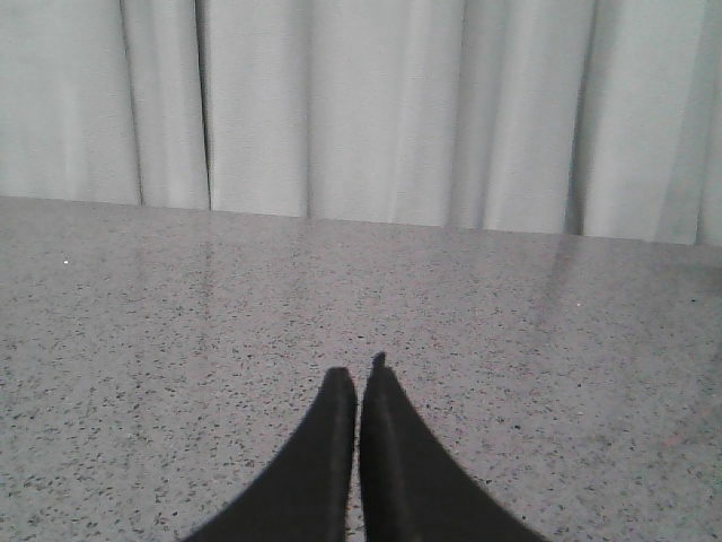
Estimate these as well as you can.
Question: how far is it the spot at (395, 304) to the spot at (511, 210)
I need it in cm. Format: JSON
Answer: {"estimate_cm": 27}

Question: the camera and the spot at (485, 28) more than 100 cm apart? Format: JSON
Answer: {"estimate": false}

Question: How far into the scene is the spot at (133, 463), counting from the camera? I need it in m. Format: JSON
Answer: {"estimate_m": 0.24}

